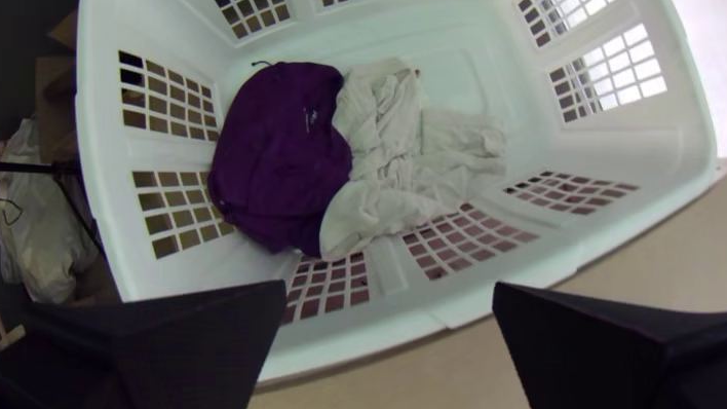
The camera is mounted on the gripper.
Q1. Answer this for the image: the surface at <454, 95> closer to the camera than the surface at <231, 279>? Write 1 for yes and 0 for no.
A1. 0

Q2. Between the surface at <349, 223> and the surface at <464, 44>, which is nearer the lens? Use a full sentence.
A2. Looking at the surface at <464, 44> and the surface at <349, 223>, what sits nearer the lens is the surface at <349, 223>.

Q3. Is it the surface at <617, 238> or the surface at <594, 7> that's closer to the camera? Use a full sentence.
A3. Looking at the surface at <617, 238> and the surface at <594, 7>, what sits nearer the lens is the surface at <617, 238>.

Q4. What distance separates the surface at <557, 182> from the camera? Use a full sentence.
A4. The surface at <557, 182> has a depth from the camera of 14.8 in.

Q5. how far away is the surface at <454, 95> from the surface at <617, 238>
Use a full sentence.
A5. The actual distance between the surface at <617, 238> and the surface at <454, 95> is close to 12.6 in.

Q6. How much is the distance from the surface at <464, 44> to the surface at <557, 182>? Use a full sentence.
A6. From the surface at <464, 44> to the surface at <557, 182> it is 9.7 in.

